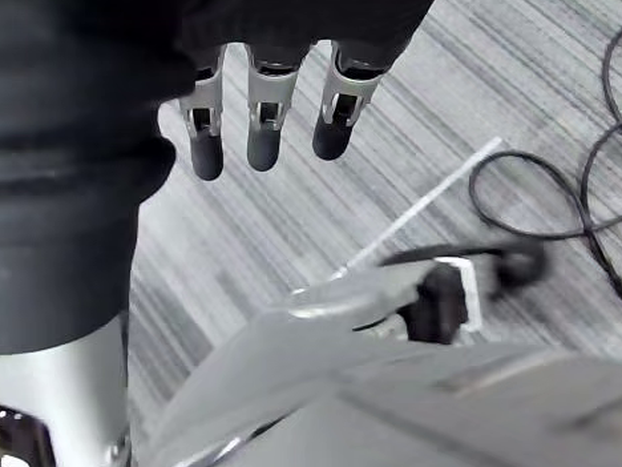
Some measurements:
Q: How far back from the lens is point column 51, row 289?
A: 5.0cm
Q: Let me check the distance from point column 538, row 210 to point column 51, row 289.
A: 57.7cm
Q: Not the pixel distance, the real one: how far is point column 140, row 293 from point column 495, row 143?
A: 57.4cm
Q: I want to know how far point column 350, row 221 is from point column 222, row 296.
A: 22.7cm
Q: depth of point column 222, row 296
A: 61.7cm
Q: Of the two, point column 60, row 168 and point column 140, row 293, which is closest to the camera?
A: point column 60, row 168
